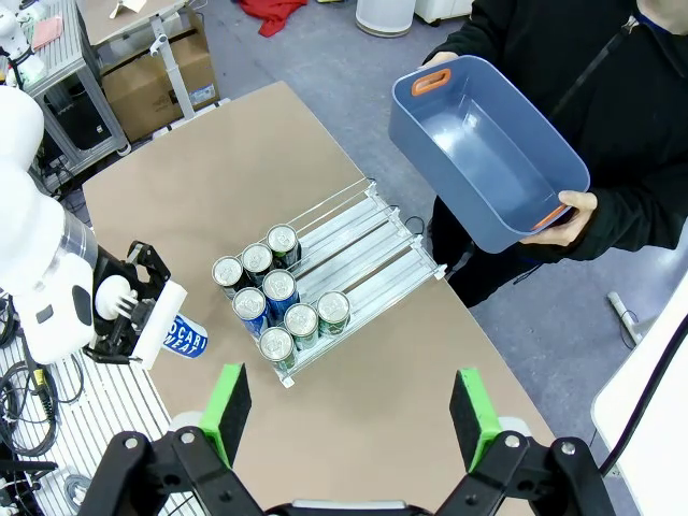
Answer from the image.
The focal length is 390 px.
**checking depth order, pixel column 244, row 44 or pixel column 62, row 166 nearer the camera? Return JSON.**
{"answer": "pixel column 62, row 166"}

**What's the camera's distance to pixel column 362, row 134? Answer in m. Return JSON.**
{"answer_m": 2.00}

**Estimate how far pixel column 283, row 249 lies from pixel column 362, row 134 in the physical scene. Answer in m. Return JSON.**
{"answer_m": 1.55}

**Give me the depth of pixel column 283, row 249. Answer in m. Return JSON.**
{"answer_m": 0.63}

**how much behind pixel column 667, row 181 is pixel column 91, row 155
Answer in m. Return JSON.**
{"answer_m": 1.24}

